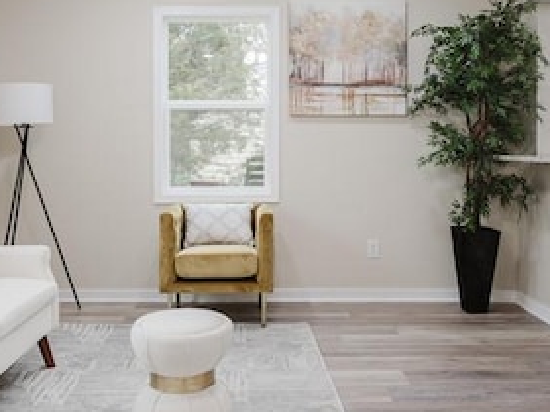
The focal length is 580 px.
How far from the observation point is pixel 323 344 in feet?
11.6

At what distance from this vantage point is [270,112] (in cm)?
438

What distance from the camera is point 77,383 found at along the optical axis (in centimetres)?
288

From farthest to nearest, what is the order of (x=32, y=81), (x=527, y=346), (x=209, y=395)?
(x=32, y=81) → (x=527, y=346) → (x=209, y=395)

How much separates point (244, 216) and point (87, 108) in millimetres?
1453

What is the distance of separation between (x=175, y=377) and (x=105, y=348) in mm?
1232

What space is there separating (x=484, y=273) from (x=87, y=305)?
2.86 meters

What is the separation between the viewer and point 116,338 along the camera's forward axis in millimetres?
3581

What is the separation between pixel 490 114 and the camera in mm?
4092

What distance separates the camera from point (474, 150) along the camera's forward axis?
4089mm

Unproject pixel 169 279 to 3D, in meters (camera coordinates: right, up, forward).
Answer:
(-0.69, -0.47, 3.78)

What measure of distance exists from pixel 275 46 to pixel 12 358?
9.19 feet

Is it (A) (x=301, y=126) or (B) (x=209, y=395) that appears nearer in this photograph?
(B) (x=209, y=395)

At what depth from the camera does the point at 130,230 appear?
437 cm

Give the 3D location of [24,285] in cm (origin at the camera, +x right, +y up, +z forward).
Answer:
(-126, -39, 288)

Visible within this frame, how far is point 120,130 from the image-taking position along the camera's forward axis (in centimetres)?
430

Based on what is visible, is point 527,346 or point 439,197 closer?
point 527,346

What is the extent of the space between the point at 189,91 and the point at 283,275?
1.58 metres

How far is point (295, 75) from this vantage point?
4.29 metres

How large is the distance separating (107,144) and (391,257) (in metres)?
2.32

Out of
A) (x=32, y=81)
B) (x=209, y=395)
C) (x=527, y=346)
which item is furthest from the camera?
(x=32, y=81)

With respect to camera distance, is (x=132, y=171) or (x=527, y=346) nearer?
(x=527, y=346)

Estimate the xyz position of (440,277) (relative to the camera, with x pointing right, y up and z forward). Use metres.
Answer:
(1.24, -0.52, 4.53)
